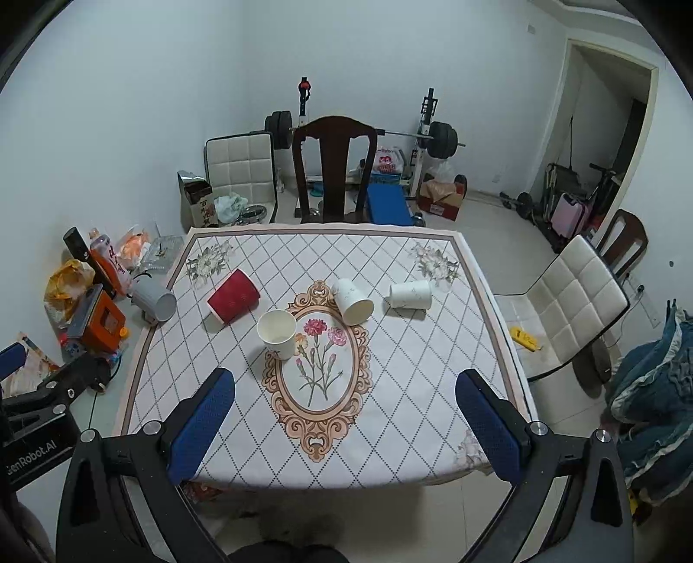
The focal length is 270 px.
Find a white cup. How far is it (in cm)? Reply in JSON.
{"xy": [353, 301], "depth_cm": 55.0}
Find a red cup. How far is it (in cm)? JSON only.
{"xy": [233, 296], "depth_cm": 54.8}
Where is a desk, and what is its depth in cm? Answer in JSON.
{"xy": [415, 450], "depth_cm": 41.8}
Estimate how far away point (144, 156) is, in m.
0.73
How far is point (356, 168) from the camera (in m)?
2.34
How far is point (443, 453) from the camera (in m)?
0.41
